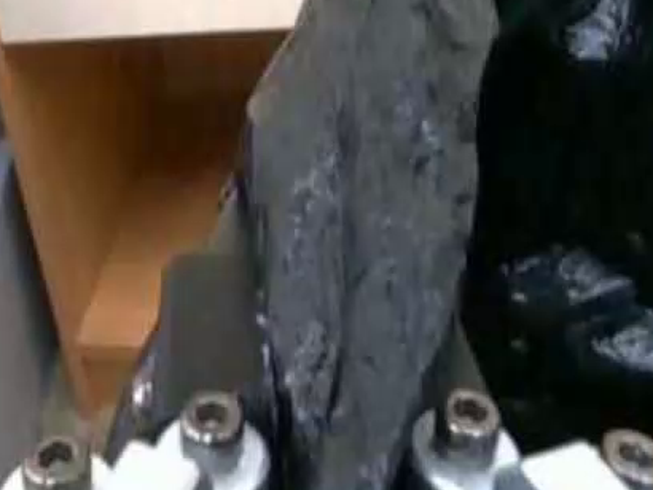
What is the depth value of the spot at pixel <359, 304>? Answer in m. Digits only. 0.105
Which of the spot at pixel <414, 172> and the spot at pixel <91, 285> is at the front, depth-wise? spot at pixel <414, 172>
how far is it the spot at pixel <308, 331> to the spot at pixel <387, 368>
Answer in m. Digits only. 0.011
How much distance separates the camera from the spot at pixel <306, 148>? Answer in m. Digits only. 0.118
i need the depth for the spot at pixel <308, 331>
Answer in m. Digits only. 0.106
